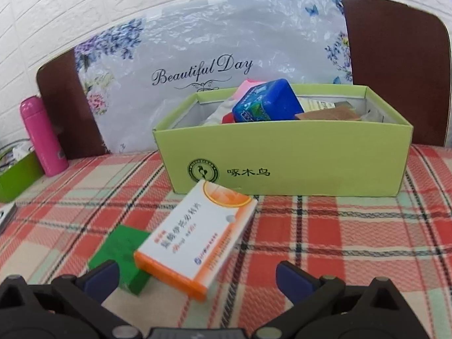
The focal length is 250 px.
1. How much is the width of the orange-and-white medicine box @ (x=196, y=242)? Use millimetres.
Approximately 65 millimetres.
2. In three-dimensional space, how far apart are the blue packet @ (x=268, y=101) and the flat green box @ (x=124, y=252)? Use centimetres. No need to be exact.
Approximately 20 centimetres.
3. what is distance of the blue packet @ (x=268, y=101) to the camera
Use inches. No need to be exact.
Approximately 9 inches.
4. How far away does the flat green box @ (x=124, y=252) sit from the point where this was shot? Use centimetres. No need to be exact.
Approximately 22 centimetres.
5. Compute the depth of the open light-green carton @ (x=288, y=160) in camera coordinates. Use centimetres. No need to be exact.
Approximately 23 centimetres.
